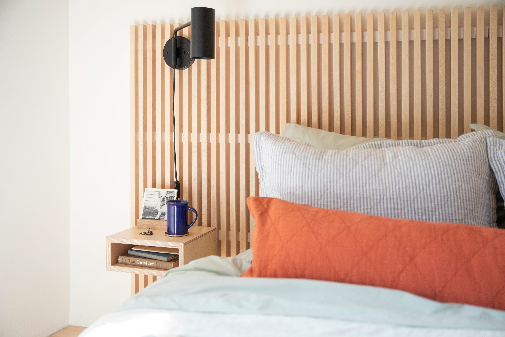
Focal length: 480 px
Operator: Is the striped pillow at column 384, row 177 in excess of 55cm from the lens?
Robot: yes
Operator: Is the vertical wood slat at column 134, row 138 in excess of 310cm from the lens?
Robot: no
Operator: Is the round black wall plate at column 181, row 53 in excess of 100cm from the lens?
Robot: yes
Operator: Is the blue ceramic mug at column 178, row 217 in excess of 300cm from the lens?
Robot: no
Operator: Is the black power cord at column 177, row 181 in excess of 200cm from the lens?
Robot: no
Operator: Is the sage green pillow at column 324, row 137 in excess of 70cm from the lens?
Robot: yes
